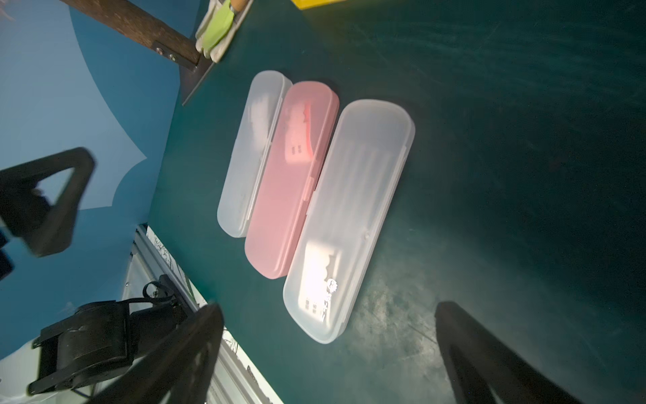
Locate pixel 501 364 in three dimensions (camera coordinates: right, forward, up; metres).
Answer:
(0.048, 0.060, -0.044)

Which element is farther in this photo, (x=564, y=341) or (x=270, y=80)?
(x=270, y=80)

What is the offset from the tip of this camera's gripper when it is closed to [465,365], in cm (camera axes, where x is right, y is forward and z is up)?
(4.1, -2.1, -0.3)

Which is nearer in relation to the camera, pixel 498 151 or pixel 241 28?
pixel 498 151

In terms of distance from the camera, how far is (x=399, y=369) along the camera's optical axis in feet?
0.614

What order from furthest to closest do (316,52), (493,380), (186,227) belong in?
(186,227), (316,52), (493,380)

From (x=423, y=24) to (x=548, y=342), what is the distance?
24.9 cm

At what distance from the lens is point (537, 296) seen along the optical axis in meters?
0.145

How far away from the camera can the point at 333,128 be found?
0.251 metres

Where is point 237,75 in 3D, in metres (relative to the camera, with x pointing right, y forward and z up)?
(-0.150, 0.396, 0.187)

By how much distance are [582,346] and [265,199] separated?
28.3cm

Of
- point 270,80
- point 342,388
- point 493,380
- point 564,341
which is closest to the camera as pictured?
point 493,380

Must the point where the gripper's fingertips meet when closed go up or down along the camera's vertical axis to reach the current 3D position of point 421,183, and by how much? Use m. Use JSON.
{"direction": "up", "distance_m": 0.057}

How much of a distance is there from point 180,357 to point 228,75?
44.2cm

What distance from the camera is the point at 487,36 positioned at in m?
0.180

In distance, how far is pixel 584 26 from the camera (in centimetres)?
14.8

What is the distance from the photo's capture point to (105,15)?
361 millimetres

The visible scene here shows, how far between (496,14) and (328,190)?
19.3 cm

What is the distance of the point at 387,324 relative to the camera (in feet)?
0.646

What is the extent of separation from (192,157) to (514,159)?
50.7cm

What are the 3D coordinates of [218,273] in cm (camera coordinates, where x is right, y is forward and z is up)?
(-16.5, 35.6, -12.3)

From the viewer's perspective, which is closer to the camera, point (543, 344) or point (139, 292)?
point (543, 344)

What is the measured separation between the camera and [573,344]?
135mm

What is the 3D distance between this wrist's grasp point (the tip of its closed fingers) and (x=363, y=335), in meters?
0.140

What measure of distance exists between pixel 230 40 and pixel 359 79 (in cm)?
31.0

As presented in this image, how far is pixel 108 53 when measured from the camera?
1.511 ft

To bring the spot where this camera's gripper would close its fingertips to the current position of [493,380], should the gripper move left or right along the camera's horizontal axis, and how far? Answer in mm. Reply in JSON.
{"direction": "right", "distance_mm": 41}
